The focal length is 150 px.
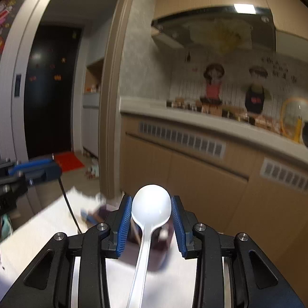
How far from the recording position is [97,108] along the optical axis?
1651 millimetres

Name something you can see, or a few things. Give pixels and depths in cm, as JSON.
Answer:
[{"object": "white tabletop", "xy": [38, 227], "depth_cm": 30.1}, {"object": "white plastic spoon", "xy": [150, 213], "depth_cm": 10.1}]

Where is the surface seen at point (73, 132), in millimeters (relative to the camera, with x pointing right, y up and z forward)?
(-1291, 370, 2078)

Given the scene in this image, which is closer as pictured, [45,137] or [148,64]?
[148,64]

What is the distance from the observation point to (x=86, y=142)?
2067mm

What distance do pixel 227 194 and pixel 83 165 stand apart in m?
1.80

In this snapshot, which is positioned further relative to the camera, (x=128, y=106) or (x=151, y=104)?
(x=151, y=104)

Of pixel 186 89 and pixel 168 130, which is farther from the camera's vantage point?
pixel 186 89

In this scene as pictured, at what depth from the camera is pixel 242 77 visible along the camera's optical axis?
903 millimetres

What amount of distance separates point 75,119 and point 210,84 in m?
1.97

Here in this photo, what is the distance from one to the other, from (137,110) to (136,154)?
0.31 metres

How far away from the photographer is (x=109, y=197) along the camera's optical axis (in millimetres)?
1237

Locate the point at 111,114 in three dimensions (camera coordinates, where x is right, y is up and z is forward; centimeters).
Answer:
(-30.8, 29.0, 101.4)

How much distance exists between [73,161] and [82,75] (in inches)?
53.19

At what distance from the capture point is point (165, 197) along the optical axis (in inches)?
4.41

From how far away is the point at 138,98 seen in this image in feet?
3.78

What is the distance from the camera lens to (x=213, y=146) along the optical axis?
0.66 m

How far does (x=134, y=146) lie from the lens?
104.5 centimetres
